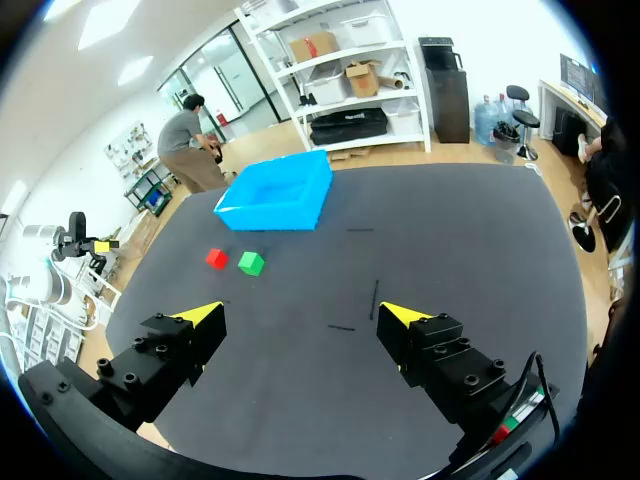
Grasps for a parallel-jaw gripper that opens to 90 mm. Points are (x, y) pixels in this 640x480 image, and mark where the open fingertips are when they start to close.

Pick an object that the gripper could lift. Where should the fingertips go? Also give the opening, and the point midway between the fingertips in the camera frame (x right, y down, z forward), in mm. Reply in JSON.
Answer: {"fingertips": [[246, 285], [261, 249]], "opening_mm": 77, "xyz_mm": [-98, 61, 370]}

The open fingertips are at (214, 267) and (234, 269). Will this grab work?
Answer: No

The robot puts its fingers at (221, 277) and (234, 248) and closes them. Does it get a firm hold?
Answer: No

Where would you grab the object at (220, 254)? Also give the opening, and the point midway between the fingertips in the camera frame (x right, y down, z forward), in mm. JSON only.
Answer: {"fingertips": [[210, 275], [224, 247]], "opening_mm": 71, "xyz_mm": [-195, 60, 422]}

